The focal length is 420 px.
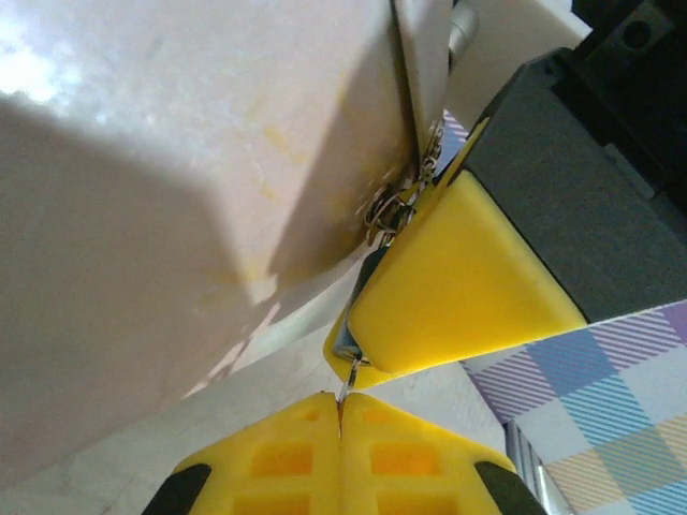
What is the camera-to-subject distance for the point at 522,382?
631mm

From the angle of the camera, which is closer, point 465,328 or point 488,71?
point 465,328

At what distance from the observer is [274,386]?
0.827 ft

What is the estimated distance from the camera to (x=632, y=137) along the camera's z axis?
9.8cm

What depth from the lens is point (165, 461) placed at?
0.173m

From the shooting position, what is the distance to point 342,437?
0.071 m

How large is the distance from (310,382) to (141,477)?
0.135 m

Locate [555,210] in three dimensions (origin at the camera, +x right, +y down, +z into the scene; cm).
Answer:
(4.4, -1.0, 8.5)

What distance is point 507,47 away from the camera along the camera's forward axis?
0.436ft

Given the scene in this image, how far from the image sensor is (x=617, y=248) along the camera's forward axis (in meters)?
0.085

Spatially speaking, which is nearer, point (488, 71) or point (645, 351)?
point (488, 71)

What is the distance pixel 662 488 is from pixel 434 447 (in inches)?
29.51

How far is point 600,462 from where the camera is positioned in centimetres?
61.5

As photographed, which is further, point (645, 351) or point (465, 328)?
point (645, 351)

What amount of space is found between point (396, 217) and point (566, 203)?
0.039 meters

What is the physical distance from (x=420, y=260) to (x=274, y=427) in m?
0.042

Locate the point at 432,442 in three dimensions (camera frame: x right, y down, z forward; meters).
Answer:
(0.016, 0.031, 0.070)

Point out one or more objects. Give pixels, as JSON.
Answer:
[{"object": "key", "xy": [351, 373]}]
